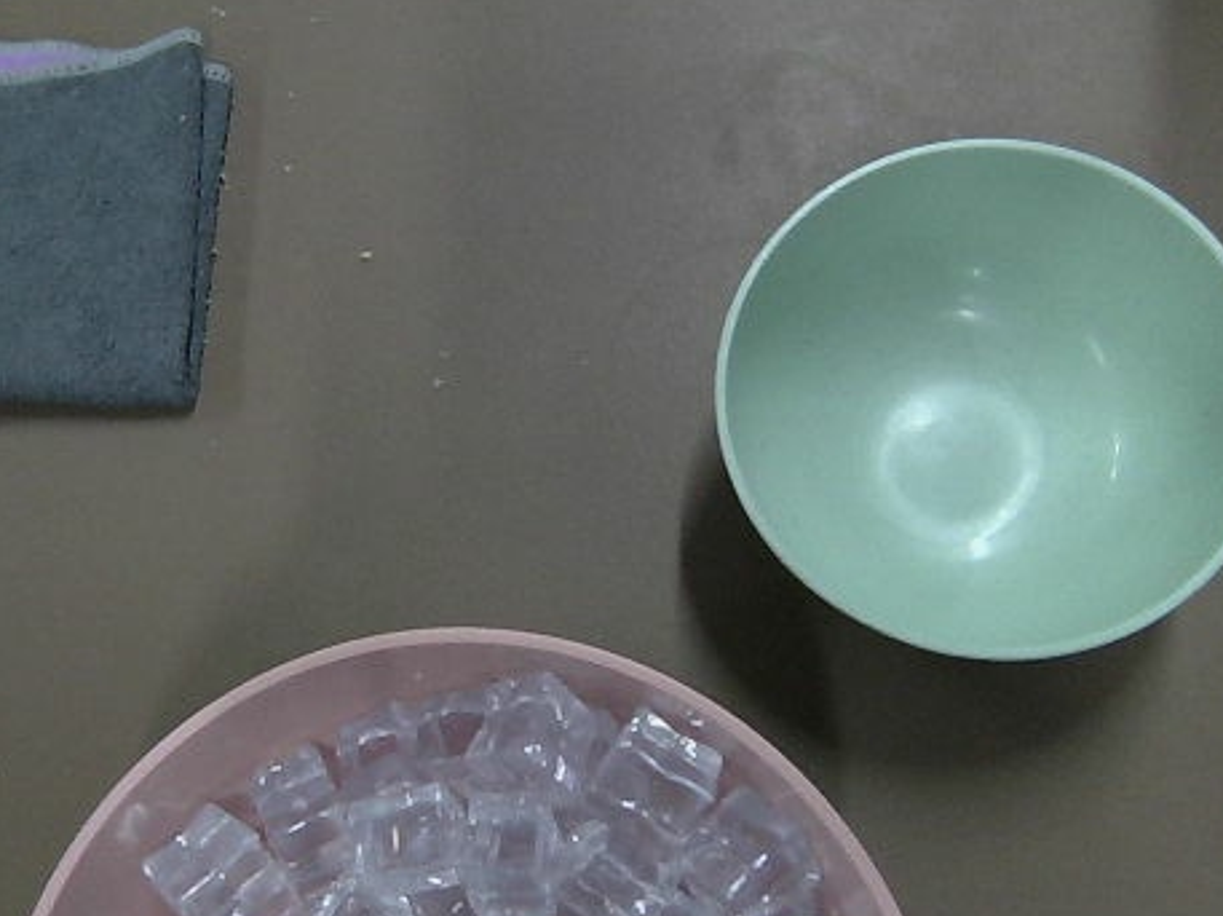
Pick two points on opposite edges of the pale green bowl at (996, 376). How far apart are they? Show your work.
Real size ≈ 13.5 cm
Edges: (999, 140), (999, 657)
Size in pixels = 657 - 140 = 517 px
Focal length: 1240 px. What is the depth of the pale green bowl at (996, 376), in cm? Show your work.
Distance from the camera = focal length · real size / size in pixels = 1240 · 13.5 / 517 = 32.4 cm
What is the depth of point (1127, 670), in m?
0.34
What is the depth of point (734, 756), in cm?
26.5
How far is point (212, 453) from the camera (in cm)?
39.1
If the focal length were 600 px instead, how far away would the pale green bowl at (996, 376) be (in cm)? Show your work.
Distance from the camera = focal length · real size / size in pixels = 600 · 13.5 / 517 = 15.7 cm
